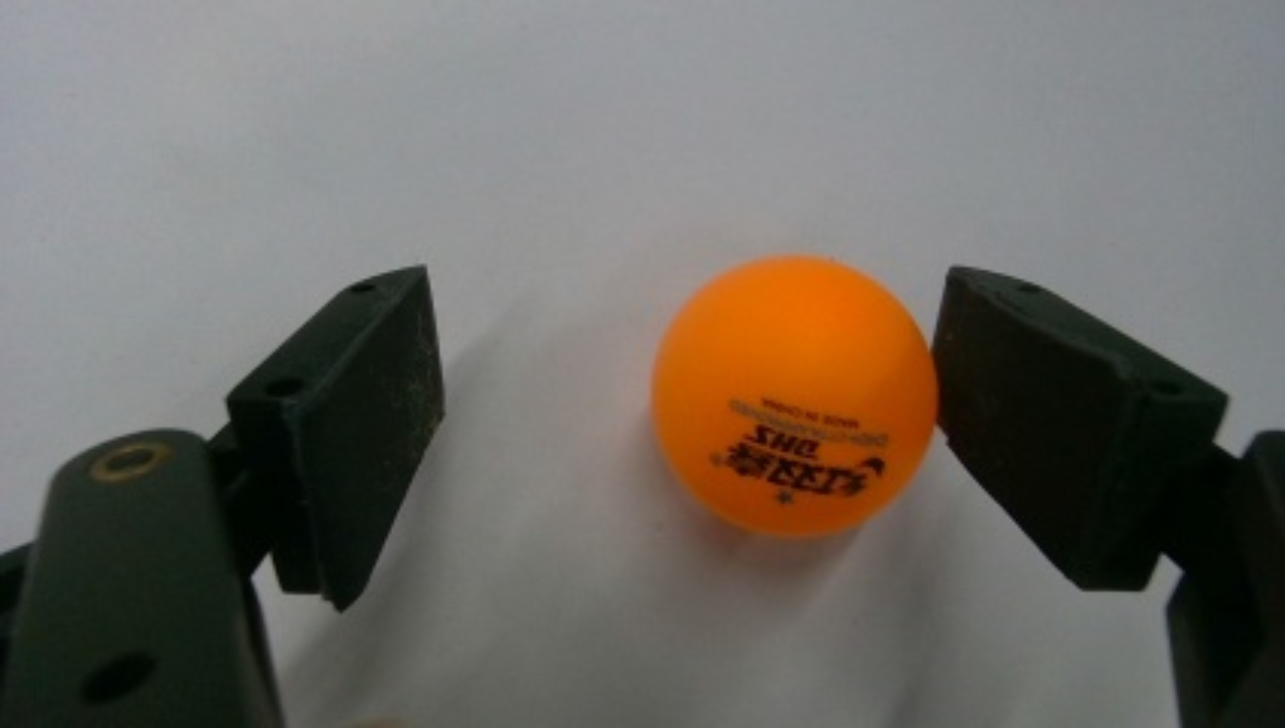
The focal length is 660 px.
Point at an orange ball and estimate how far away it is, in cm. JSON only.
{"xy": [792, 395], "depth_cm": 7.7}
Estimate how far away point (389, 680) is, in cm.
9.4
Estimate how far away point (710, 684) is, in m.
0.099
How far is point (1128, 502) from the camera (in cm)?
7.1
